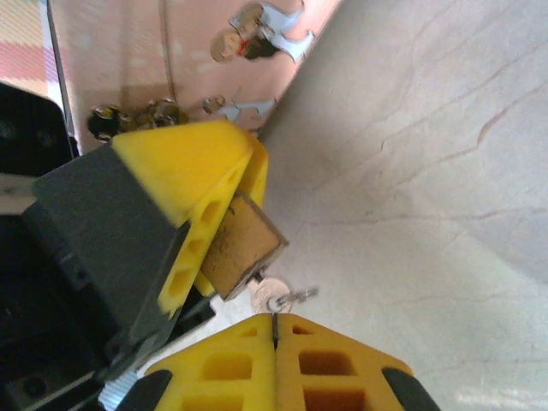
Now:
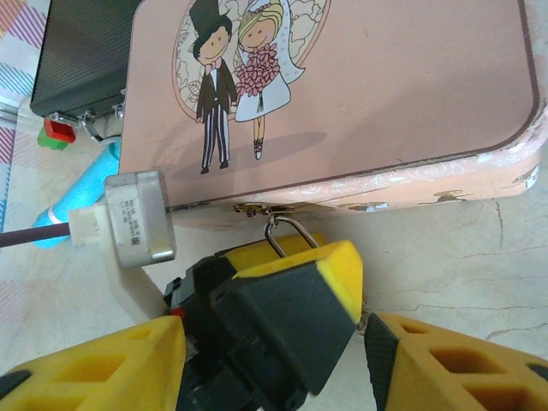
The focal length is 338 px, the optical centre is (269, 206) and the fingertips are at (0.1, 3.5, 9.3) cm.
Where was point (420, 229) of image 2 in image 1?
[356, 35]
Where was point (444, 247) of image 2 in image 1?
[389, 39]
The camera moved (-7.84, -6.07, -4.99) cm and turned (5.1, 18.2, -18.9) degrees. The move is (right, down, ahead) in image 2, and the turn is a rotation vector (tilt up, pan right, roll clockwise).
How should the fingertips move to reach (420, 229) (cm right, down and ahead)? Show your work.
In image 1: (356, 35)
Lens distortion: small
With the camera's turn undone = (356, 35) rotated by (-5.1, -18.2, 18.9) degrees = (289, 95)
Disparity in y = 95 − 229 = -134 px
Pixels from centre = 95 − 206 = -111 px
Depth = (focal length × move down − pixels from centre × move ahead) / disparity = (338 × (-6.07) − (-111) × (-4.99)) / (-134) = (-2051.66 − 553.89) / (-134) = -2605.55 / (-134) = 19.4 cm
Right of the camera = (x − centre x) × depth / focal length = (420 − 269) × 19.4 / 338 = 8.7 cm
Down from the camera = (y − centre y) × depth / focal length = (229 − 206) × 19.4 / 338 = 1.3 cm
Offset = (right, down, depth) − fingertips = (8.7, 1.3, 19.4) − (0.1, 3.5, 9.3) = (8.6, -2.2, 10.1) cm
Is that point where the fingertips would close? no
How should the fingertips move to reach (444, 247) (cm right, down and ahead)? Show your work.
In image 1: (389, 39)
Lens distortion: small
With the camera's turn undone = (389, 39) rotated by (-5.1, -18.2, 18.9) degrees = (314, 111)
Disparity in y = 111 − 247 = -136 px
Pixels from centre = 111 − 206 = -95 px
Depth = (focal length × move down − pixels from centre × move ahead) / disparity = (338 × (-6.07) − (-95) × (-4.99)) / (-136) = (-2051.66 − 474.05) / (-136) = -2525.71 / (-136) = 18.6 cm
Right of the camera = (x − centre x) × depth / focal length = (444 − 269) × 18.6 / 338 = 9.6 cm
Down from the camera = (y − centre y) × depth / focal length = (247 − 206) × 18.6 / 338 = 2.3 cm
Offset = (right, down, depth) − fingertips = (9.6, 2.3, 18.6) − (0.1, 3.5, 9.3) = (9.5, -1.2, 9.3) cm
Is that point where the fingertips would close? no
